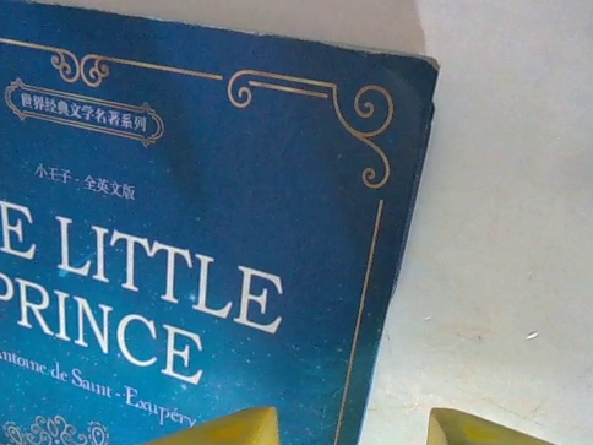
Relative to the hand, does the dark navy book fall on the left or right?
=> Left
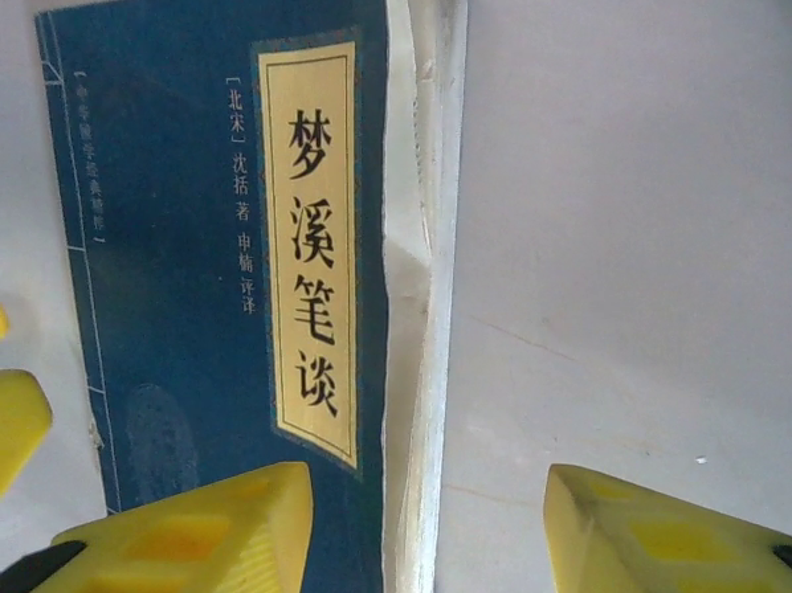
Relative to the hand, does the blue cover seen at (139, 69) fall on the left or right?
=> Left
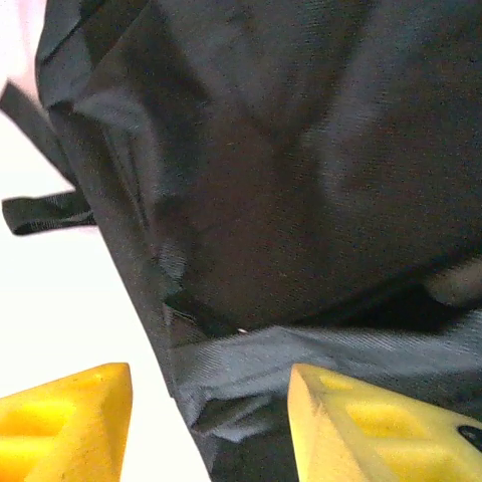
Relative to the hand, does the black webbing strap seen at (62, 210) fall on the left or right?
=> Left
